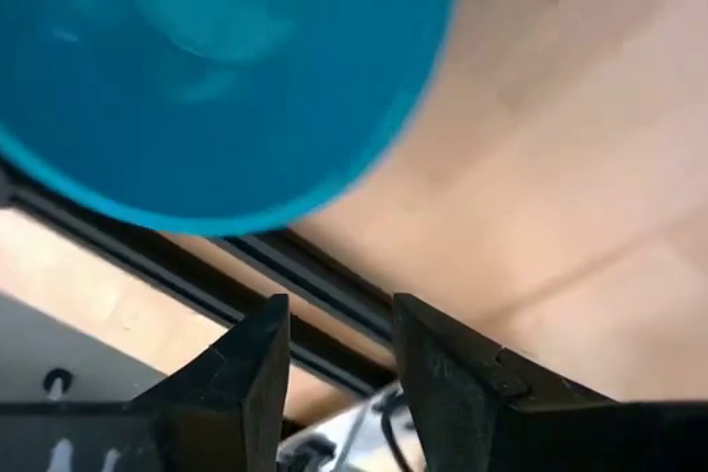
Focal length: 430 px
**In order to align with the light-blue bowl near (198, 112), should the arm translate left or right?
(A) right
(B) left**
B

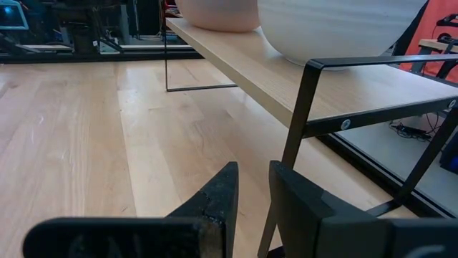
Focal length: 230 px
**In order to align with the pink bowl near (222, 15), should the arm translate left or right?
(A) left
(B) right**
A

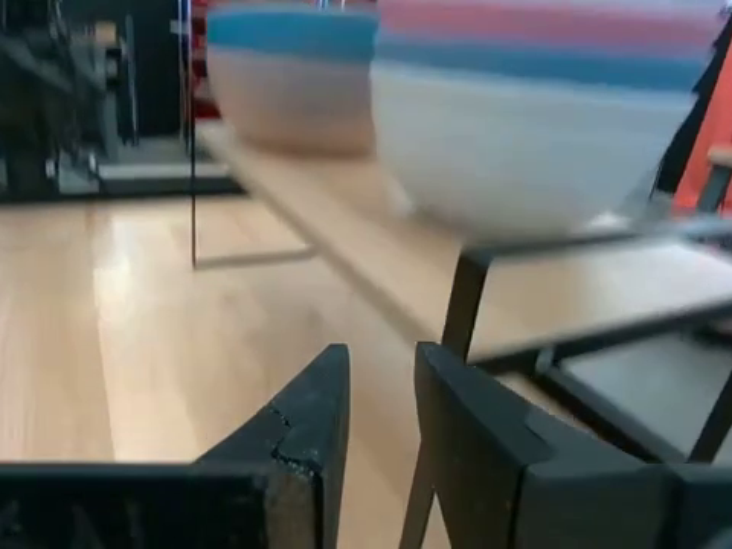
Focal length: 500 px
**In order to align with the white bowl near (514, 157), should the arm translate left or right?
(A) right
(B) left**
A

